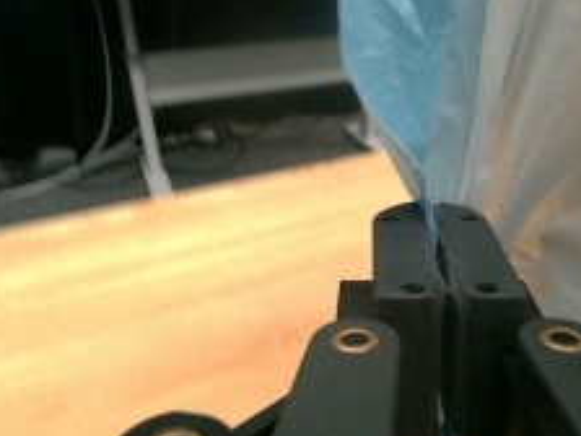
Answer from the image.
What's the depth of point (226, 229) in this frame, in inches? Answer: Estimated at 15.0 in.
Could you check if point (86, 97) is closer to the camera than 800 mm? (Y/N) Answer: N
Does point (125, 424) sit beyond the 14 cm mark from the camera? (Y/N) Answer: Y
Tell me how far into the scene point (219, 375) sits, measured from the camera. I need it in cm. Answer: About 27.3 cm from the camera.
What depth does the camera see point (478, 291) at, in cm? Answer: Roughly 7.7 cm.
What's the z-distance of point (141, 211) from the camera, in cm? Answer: 40.9 cm.
